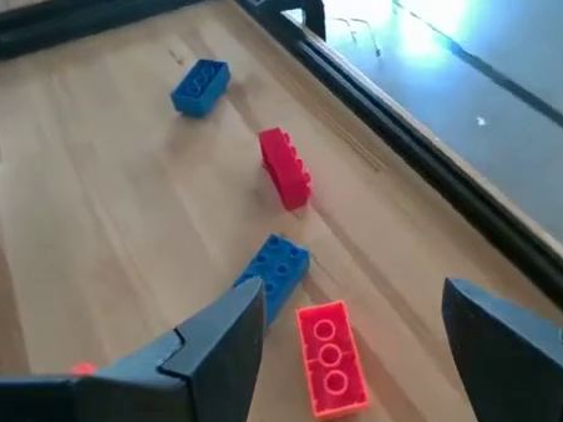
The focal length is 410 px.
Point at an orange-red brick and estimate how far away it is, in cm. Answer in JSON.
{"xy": [331, 359], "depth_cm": 24.5}
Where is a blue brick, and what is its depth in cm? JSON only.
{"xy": [273, 273], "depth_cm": 27.8}
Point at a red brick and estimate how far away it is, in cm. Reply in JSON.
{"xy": [284, 168], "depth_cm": 32.2}
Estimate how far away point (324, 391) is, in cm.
23.4
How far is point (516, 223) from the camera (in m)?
0.305
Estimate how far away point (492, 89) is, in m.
1.781
